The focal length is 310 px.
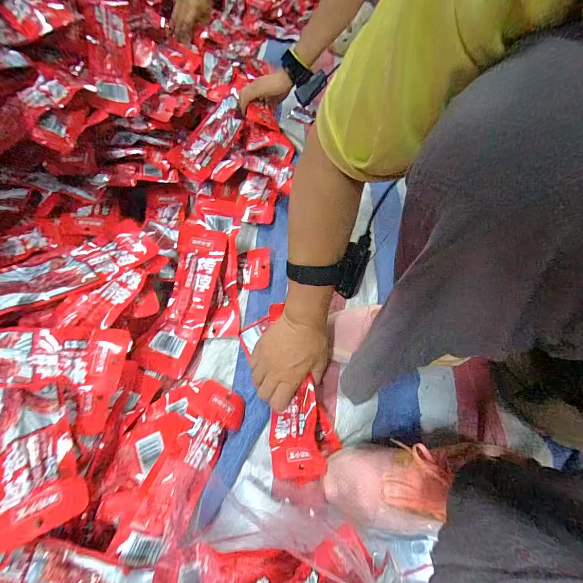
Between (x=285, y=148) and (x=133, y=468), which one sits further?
(x=285, y=148)

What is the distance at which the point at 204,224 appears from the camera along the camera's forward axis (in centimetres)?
53.3

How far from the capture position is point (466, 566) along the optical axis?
21.6 cm

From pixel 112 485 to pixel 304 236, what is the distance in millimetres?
367

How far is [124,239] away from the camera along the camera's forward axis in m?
0.48

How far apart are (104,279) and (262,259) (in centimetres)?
25.0

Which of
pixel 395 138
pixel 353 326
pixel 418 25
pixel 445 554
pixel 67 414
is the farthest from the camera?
pixel 353 326

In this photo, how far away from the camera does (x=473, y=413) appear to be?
471 millimetres

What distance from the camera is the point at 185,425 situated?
41.2 centimetres

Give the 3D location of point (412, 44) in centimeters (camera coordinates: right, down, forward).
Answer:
(6.5, -13.3, 16.8)

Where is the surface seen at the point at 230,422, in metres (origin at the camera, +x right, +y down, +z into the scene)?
(-0.084, 0.180, 0.425)

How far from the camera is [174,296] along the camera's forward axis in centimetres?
48.7

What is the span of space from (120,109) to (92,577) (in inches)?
25.90

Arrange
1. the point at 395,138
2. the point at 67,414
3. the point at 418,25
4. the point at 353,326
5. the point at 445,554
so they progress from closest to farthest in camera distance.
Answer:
the point at 418,25 → the point at 395,138 → the point at 445,554 → the point at 67,414 → the point at 353,326

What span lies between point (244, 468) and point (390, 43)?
1.521ft

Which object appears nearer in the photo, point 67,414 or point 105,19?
point 67,414

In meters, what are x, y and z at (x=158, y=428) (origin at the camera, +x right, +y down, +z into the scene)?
(-0.173, 0.179, 0.404)

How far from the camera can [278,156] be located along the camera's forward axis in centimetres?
68.6

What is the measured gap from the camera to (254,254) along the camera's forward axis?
567 mm

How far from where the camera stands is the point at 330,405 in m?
0.46

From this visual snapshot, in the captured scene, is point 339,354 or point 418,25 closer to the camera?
point 418,25

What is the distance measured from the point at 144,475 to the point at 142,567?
8.7 centimetres

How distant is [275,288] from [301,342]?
7.14 inches
